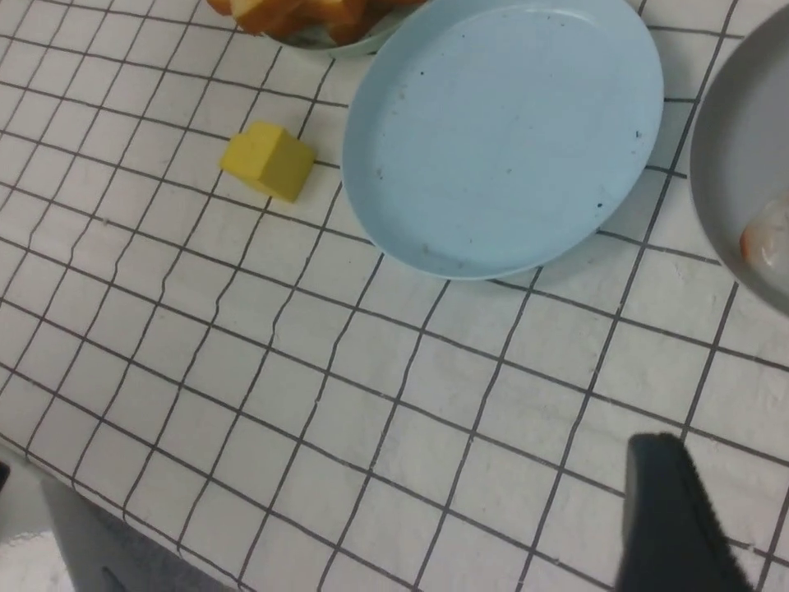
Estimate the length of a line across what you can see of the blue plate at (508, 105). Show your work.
Physical size ≈ 18.3 cm
Edge pixels: (344, 139), (654, 139)
Apparent size = 654 - 344 = 310 px
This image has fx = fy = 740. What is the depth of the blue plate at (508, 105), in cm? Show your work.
Distance from the camera = focal length * physical size / apparent size = 740 * 18.3 / 310 = 43.7 cm
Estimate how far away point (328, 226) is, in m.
0.46
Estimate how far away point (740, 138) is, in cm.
36.9
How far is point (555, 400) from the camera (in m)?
0.37
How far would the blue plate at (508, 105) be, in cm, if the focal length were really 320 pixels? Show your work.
Distance from the camera = focal length * physical size / apparent size = 320 * 18.3 / 310 = 18.9 cm
